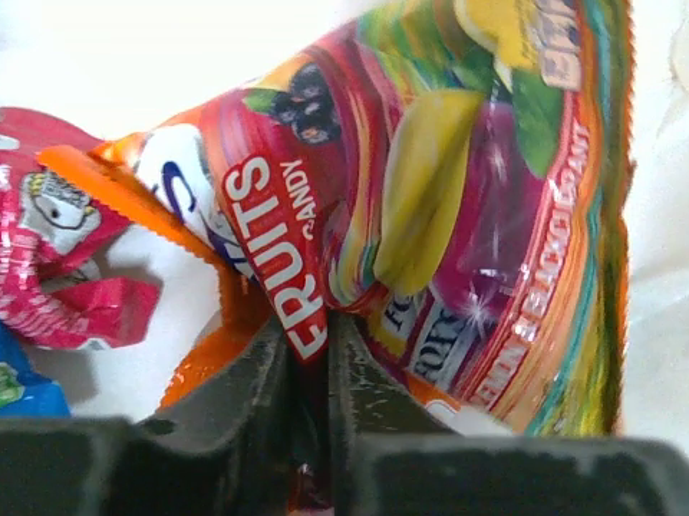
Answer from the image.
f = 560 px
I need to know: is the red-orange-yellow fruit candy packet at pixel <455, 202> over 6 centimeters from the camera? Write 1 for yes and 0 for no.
1

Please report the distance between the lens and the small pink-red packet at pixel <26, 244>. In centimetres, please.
13.9 centimeters.

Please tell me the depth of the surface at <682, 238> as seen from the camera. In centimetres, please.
16.9 centimeters.

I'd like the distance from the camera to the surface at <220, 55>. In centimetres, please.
17.1 centimeters.

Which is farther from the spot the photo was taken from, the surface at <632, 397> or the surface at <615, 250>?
The surface at <632, 397>.

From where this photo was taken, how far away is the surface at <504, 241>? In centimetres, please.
12.0 centimeters.

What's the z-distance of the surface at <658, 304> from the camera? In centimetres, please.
16.3 centimeters.

